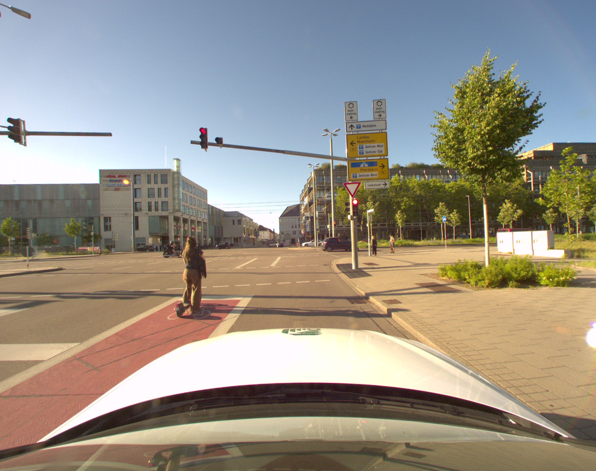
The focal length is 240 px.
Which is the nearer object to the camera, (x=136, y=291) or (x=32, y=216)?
(x=136, y=291)

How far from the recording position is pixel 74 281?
9.14m

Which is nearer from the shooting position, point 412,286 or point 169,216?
point 412,286

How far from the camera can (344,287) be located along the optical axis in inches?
289

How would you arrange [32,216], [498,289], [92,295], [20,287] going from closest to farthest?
[498,289] < [92,295] < [20,287] < [32,216]

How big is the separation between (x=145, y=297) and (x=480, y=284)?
8872 mm

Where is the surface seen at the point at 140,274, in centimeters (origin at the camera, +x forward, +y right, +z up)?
(1082, -713, -177)

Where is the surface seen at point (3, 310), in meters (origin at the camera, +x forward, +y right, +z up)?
(5.34, -6.59, -1.65)

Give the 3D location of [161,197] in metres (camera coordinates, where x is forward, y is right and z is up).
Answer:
(61.67, -35.14, 9.51)

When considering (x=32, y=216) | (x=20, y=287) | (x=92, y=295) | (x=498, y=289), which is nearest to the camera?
(x=498, y=289)

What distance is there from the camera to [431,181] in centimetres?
5933

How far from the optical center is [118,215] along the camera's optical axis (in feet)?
199

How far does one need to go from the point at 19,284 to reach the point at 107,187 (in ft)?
215

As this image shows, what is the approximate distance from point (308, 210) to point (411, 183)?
91.2ft

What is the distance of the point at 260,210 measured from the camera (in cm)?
3404

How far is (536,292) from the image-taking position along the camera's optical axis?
208 inches

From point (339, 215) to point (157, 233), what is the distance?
1856 inches

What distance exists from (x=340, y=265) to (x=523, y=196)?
237ft

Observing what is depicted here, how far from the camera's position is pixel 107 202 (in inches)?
2386

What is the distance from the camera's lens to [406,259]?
14.3 metres

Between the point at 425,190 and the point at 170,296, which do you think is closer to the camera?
the point at 170,296

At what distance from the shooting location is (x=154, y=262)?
1774 centimetres

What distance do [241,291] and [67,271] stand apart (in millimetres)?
12063
